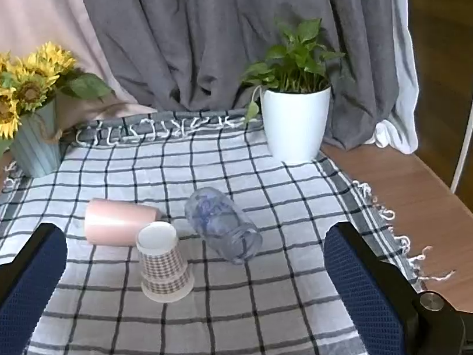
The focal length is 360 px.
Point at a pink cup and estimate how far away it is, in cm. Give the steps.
Location: (120, 222)
Opposite edges: (120, 246), (124, 201)
Size in pixels = √((124 - 120)² + (246 - 201)²) = 45 px
Actual size ≈ 6.9 cm
Distance = focal length · actual size / size in pixels = 360 · 6.9 / 45 = 55.2 cm
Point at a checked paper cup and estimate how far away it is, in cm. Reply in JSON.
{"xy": [165, 263], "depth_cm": 41.2}
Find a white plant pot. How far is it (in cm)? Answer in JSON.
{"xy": [295, 122], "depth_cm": 65.2}
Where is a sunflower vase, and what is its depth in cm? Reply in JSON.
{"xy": [27, 107], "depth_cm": 60.9}
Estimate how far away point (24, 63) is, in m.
0.665
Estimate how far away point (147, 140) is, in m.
0.849
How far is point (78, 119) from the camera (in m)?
0.856
